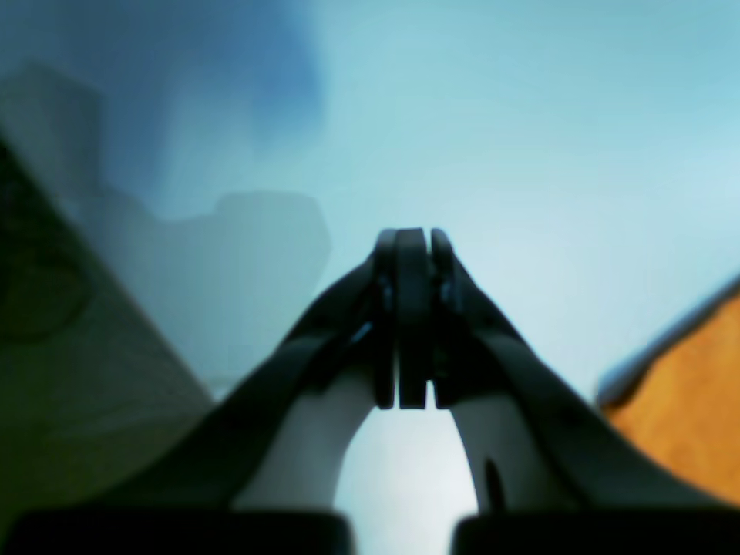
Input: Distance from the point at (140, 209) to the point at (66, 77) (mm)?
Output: 52
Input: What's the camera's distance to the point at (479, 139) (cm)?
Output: 17.8
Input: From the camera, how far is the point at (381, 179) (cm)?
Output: 17.7
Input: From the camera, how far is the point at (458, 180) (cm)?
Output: 18.0
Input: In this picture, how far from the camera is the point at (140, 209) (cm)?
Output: 17.0
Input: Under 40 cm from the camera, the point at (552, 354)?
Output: yep
